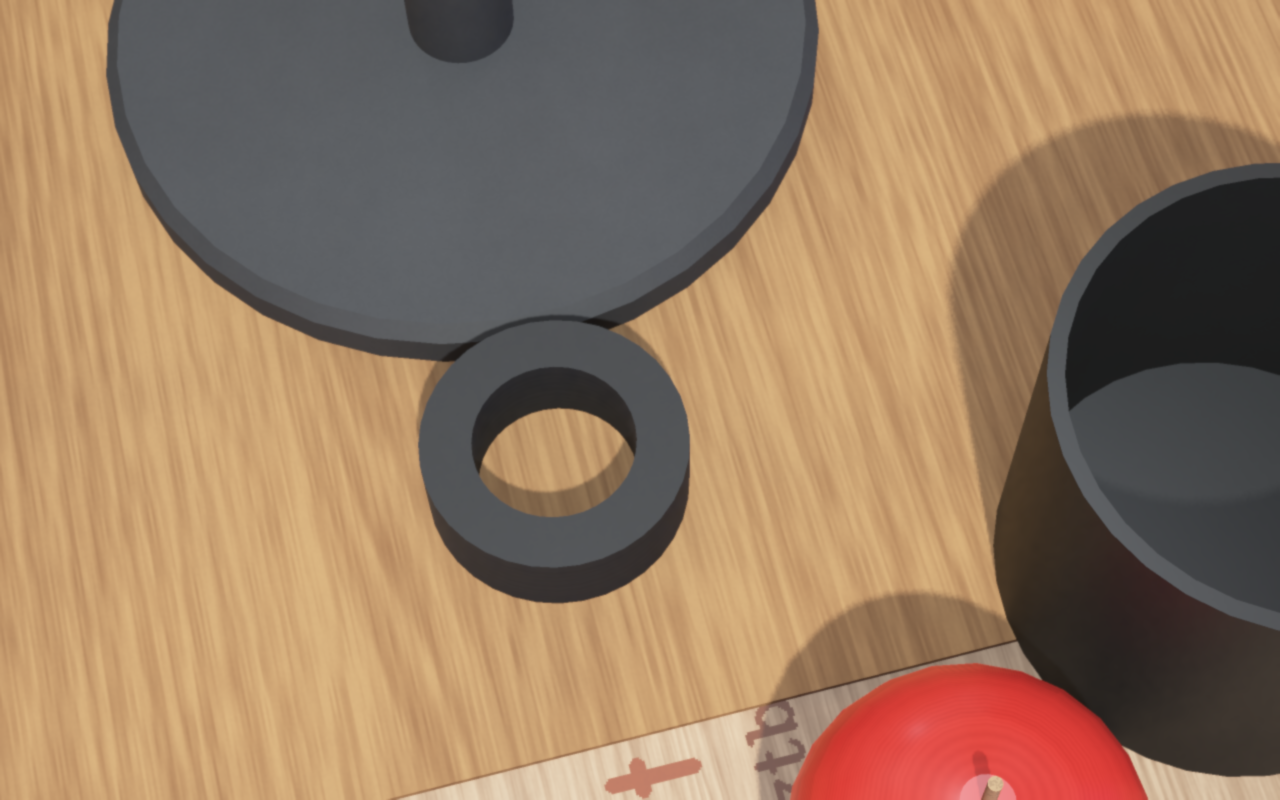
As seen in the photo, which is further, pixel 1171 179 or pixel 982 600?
pixel 1171 179

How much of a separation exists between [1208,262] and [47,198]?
0.792 feet

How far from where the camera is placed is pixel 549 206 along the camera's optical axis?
1.592 feet

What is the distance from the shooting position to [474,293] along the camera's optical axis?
477 mm

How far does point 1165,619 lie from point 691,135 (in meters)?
0.155

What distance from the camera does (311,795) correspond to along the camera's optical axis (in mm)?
446

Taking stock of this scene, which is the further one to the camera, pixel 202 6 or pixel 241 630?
pixel 202 6

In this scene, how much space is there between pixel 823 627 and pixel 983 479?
45 millimetres

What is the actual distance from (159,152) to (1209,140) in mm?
222

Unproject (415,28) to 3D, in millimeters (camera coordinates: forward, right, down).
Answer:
(497, -47, -78)

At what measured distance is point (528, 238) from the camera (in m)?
0.482

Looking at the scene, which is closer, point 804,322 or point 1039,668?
point 1039,668

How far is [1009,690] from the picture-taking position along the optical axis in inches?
15.76

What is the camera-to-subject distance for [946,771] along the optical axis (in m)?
0.388

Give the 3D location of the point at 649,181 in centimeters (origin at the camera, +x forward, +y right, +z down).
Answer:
(48.8, 0.2, -4.5)

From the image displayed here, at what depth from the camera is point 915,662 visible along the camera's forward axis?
45.6 cm

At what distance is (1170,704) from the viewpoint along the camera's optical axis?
0.420m

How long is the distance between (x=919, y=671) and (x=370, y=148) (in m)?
0.165

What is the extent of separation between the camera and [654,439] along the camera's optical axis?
1.498 ft

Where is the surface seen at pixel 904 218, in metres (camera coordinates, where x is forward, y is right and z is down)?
(0.499, 0.056, -0.038)

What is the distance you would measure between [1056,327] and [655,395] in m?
0.091
